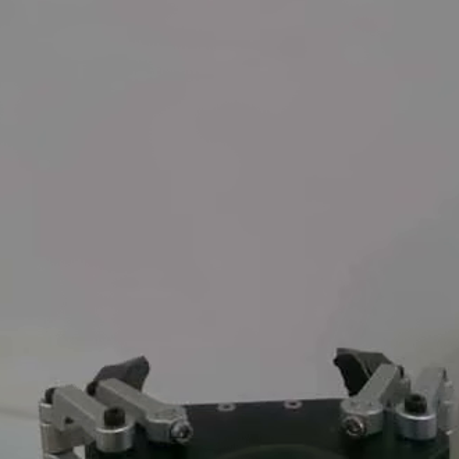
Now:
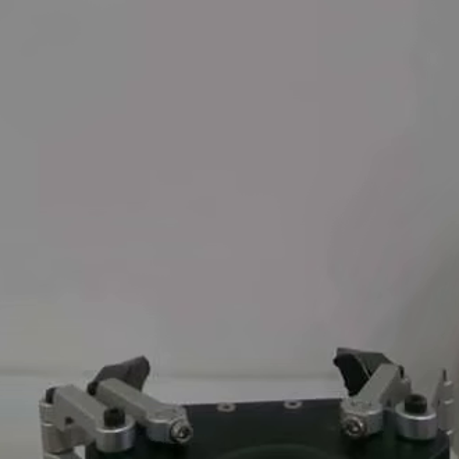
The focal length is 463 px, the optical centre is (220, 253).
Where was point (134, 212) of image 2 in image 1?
[134, 259]
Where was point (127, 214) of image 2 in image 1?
[126, 261]
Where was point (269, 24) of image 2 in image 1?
[294, 107]
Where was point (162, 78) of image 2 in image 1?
[186, 138]
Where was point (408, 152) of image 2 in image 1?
[410, 247]
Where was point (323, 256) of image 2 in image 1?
[314, 336]
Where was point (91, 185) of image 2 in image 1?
[97, 226]
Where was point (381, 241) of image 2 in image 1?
[374, 331]
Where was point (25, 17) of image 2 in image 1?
[70, 61]
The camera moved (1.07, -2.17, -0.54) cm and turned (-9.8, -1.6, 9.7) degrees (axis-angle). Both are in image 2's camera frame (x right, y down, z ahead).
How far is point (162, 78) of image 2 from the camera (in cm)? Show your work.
Same point in image 1: (186, 138)
Lens distortion: small
With the camera's turn undone = (186, 138) rotated by (9.8, 1.6, -9.7) degrees = (170, 57)
Disparity in y = 57 - 78 = -21 px
Pixels from centre = 57 - 253 = -196 px
Depth = (focal length × move down - pixels from centre × move ahead) / disparity = (463 × (-2.17) - (-196) × (-0.54)) / (-21) = (-1004.71 - 105.84) / (-21) = -1110.55 / (-21) = 52.9 cm
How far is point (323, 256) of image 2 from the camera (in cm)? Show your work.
Same point in image 1: (314, 336)
Lens distortion: small
With the camera's turn undone = (314, 336) rotated by (9.8, 1.6, -9.7) degrees = (332, 239)
Disparity in y = 239 - 256 = -17 px
Pixels from centre = 239 - 253 = -14 px
Depth = (focal length × move down - pixels from centre × move ahead) / disparity = (463 × (-2.17) - (-14) × (-0.54)) / (-17) = (-1004.71 - 7.56) / (-17) = -1012.27 / (-17) = 59.5 cm
